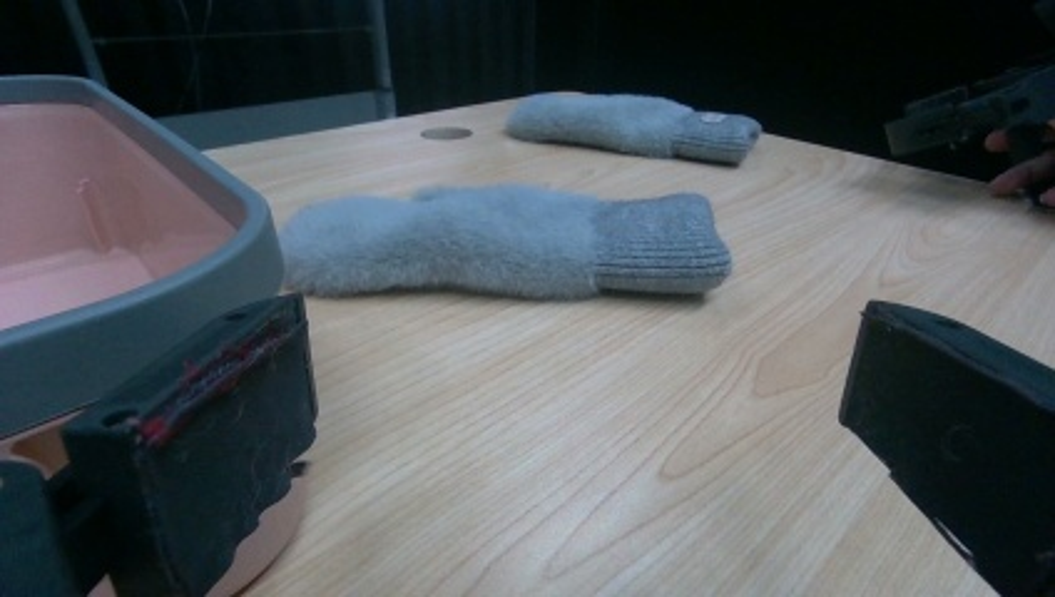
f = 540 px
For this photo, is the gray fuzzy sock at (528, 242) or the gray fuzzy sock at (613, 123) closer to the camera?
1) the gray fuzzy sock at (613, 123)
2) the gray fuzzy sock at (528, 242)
2
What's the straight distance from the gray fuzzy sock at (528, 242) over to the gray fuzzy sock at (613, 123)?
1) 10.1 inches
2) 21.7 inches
1
